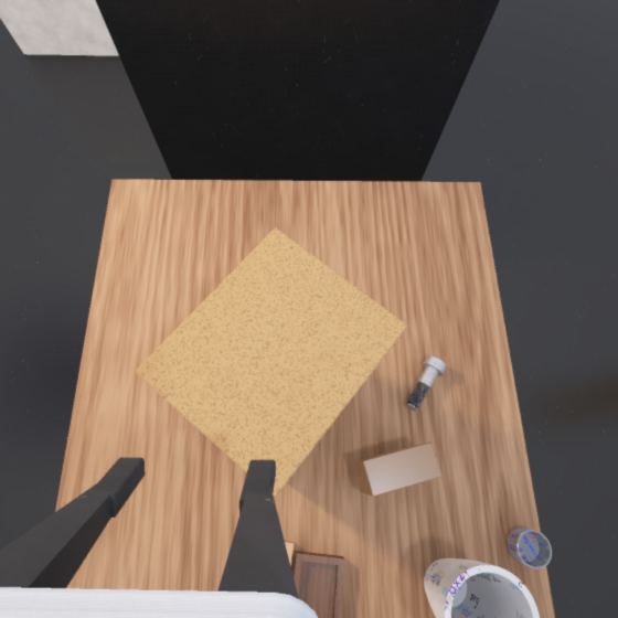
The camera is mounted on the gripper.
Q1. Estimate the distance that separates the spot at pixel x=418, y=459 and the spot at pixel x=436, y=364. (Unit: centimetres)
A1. 11.8 centimetres

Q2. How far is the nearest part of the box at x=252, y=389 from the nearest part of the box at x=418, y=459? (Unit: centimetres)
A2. 4.5 centimetres

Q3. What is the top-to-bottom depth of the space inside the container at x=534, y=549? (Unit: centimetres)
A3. 1.9 centimetres

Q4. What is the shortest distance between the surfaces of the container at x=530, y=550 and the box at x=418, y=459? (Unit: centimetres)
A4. 10.1 centimetres

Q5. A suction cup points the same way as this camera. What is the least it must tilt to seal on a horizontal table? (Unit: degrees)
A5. 20°

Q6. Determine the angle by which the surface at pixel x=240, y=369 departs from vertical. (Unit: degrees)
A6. 90°

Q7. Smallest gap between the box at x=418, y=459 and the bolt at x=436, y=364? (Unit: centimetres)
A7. 3.6 centimetres

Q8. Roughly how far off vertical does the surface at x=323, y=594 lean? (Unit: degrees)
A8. 90°

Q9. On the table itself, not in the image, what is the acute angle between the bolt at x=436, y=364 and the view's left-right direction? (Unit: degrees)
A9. 57°

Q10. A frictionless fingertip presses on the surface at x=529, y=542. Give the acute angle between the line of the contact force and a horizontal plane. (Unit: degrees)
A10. 89°

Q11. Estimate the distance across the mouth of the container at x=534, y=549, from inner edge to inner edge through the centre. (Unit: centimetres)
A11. 3.2 centimetres

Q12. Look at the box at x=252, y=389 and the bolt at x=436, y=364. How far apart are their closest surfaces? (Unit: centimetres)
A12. 5.6 centimetres

